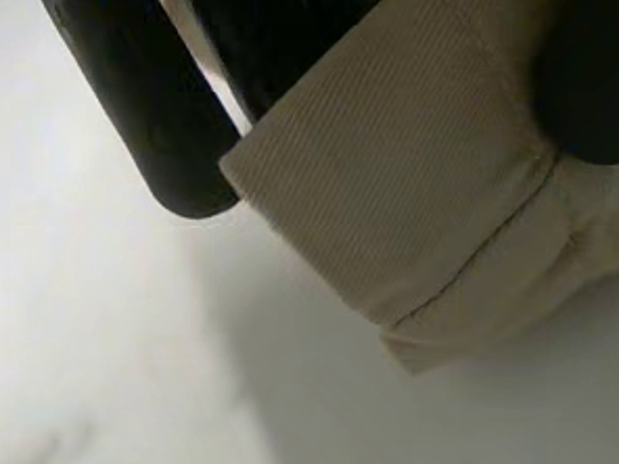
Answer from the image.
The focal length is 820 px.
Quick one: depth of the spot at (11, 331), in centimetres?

around 23.3 centimetres

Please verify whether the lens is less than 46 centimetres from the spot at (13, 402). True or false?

true

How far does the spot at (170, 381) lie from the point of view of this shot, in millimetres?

around 184 millimetres

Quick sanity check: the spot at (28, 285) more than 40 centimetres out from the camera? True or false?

false

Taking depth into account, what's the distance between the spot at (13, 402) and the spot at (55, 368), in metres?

around 0.012 metres

